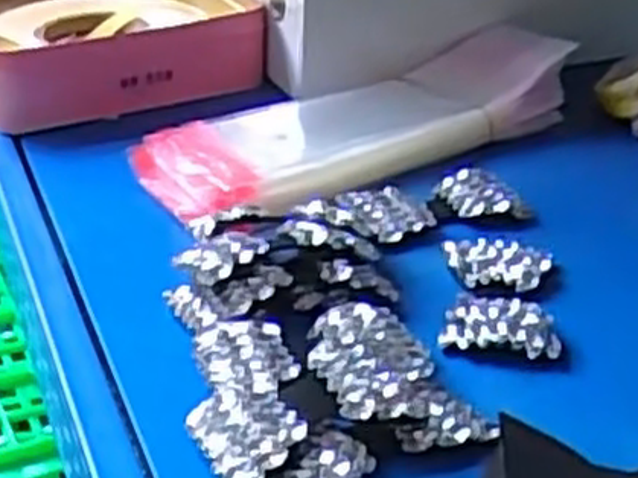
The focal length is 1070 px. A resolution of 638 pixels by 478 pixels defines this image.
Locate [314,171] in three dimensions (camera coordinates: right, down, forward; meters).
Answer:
(-0.004, -0.038, 0.602)

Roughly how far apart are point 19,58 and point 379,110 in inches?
8.78

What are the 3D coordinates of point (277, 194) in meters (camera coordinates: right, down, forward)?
(-0.023, -0.025, 0.589)

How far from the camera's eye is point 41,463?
22.97 inches

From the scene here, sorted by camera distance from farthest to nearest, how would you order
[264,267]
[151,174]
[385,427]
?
1. [151,174]
2. [264,267]
3. [385,427]

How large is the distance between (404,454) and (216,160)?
0.23m

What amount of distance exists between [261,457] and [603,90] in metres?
0.39

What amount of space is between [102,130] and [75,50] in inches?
2.16

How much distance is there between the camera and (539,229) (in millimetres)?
590

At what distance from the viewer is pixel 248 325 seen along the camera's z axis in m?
0.47

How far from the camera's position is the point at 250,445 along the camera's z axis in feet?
1.35

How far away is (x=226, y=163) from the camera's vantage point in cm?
58.4

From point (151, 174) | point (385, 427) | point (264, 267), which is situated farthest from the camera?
point (151, 174)

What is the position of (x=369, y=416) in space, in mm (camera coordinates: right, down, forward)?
(17, 67, 426)

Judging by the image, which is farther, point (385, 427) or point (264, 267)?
point (264, 267)

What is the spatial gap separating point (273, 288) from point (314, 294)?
23 millimetres

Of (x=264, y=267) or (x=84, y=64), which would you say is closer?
(x=264, y=267)

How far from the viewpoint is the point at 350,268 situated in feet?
1.69

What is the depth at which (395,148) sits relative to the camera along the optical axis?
0.63 meters

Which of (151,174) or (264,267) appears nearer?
(264,267)

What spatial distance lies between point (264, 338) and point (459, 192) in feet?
0.61

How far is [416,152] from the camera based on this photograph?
2.119 feet

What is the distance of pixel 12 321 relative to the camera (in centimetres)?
70.1
